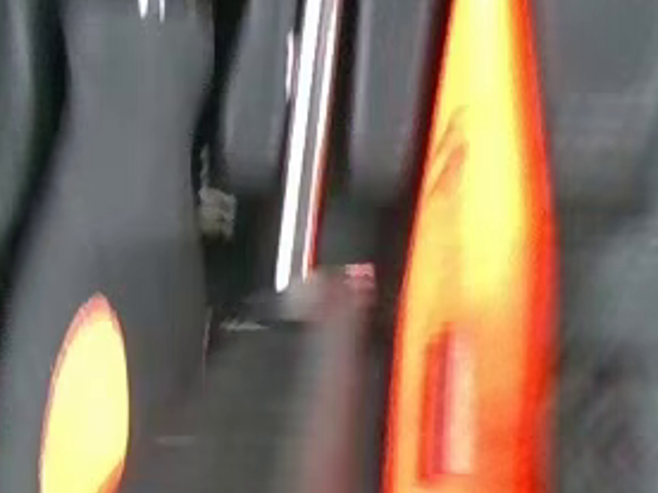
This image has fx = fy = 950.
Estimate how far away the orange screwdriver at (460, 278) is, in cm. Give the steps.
True span: about 1.9 cm
Edge pixels: (407, 276), (554, 283)
Apparent span = sqrt((554 - 407)^2 + (283 - 276)^2) = 147 px
Depth = focal length * true span / apparent span = 950 * 1.9 / 147 = 12.3 cm
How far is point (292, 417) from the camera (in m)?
0.072
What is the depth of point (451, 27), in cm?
12.2
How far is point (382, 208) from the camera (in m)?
0.122
